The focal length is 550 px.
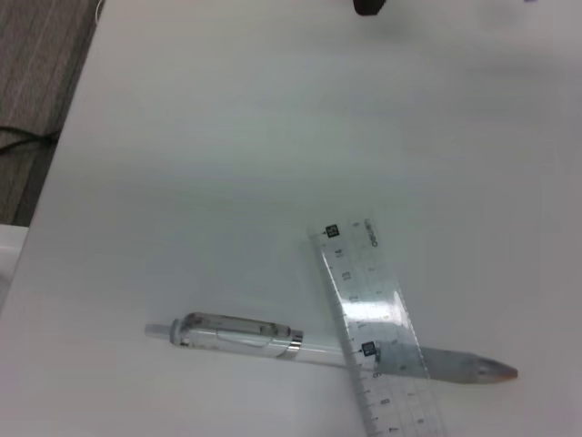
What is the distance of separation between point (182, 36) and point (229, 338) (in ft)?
0.556

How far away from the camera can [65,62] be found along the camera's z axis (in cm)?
125.6

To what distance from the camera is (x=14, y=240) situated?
0.801 meters

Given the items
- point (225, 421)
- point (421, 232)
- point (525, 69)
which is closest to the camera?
point (225, 421)

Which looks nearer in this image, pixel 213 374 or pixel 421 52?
pixel 213 374

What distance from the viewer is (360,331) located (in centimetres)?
22.2

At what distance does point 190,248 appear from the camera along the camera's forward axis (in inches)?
9.85

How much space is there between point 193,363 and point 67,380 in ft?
0.168

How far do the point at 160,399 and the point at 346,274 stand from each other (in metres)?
0.091

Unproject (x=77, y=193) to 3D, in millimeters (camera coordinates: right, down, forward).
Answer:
(-104, -13, 264)

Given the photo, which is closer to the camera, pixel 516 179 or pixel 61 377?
pixel 61 377

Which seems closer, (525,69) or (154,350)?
(154,350)

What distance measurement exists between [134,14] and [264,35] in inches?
2.94

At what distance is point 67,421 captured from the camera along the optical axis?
22.1 cm

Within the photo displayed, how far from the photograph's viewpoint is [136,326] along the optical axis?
236 millimetres

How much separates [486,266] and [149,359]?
0.492 feet

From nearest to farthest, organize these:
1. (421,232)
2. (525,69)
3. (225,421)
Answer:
(225,421) → (421,232) → (525,69)

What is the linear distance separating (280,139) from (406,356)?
0.393 feet

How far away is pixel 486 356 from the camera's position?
0.741 feet

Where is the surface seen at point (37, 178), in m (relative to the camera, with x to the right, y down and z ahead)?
(-0.529, -0.084, 1.135)

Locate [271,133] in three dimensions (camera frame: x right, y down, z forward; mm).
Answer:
(-13, -43, 274)

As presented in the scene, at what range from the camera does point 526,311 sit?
23.4cm

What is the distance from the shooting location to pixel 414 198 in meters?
0.257
